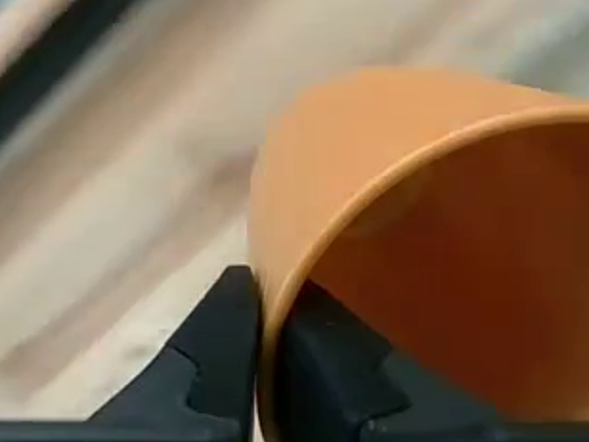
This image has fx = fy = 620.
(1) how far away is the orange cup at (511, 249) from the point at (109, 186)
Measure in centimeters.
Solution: 18.4
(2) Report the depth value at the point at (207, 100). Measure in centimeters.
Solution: 26.4
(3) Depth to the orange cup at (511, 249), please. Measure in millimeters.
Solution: 140
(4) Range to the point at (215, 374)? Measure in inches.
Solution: 2.6
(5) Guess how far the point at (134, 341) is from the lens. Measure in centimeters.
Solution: 27.9
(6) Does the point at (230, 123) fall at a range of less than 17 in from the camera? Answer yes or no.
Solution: yes
